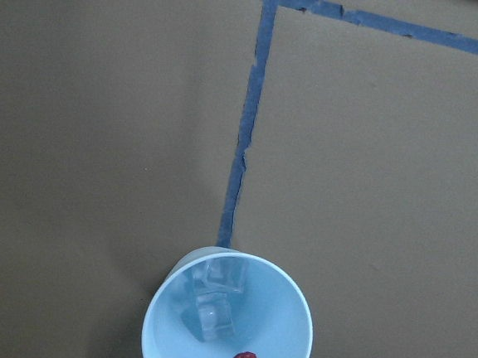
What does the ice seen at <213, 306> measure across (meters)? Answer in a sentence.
The estimated width of the ice seen at <213, 306> is 0.020 m.
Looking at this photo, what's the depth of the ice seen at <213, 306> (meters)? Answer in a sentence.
The camera's distance to the ice seen at <213, 306> comes out to 0.249 m.
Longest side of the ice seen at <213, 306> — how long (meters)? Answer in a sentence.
Taking its longest dimension, the ice seen at <213, 306> measures about 0.029 m.
